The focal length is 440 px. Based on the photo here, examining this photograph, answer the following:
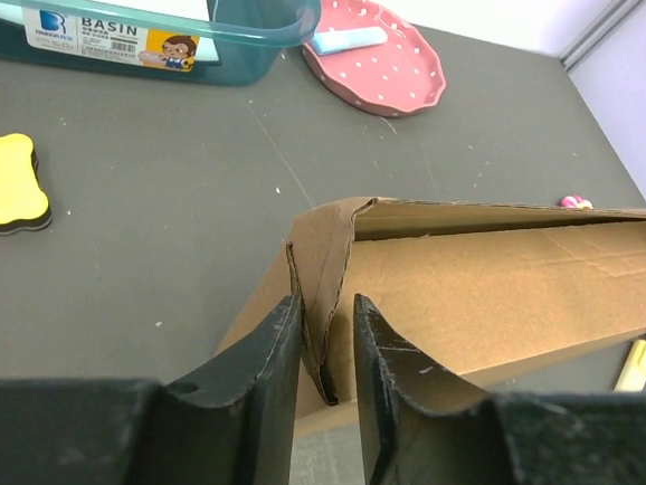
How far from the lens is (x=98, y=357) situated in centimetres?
27.9

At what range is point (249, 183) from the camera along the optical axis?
39.1cm

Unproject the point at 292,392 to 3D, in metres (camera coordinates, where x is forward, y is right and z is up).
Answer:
(0.113, -0.008, -0.039)

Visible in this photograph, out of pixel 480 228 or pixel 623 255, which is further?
pixel 623 255

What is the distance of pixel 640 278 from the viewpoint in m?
0.233

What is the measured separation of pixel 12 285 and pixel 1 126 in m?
0.132

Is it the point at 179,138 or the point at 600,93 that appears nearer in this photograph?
the point at 179,138

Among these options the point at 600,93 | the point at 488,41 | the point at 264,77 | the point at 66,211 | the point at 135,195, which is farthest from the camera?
the point at 600,93

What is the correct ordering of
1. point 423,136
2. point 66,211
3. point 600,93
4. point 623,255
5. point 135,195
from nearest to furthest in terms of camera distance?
1. point 623,255
2. point 66,211
3. point 135,195
4. point 423,136
5. point 600,93

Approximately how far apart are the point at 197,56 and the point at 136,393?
1.325 ft

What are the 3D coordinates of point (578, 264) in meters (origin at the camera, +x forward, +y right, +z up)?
(0.219, 0.129, -0.011)

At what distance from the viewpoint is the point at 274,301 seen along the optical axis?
171mm

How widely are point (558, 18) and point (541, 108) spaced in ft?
0.652

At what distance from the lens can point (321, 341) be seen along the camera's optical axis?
0.138 meters

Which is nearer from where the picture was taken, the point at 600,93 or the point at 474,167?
the point at 474,167

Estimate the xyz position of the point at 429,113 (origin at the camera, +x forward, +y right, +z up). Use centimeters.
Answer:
(54.7, 13.3, 16.1)

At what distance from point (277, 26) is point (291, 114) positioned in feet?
0.338

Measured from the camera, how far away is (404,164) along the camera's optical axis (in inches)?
18.96

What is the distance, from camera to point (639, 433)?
0.102 ft

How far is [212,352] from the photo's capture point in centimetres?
30.8

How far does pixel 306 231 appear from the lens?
160 mm

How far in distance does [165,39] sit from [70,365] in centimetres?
25.9

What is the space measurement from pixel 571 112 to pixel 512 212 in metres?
0.625
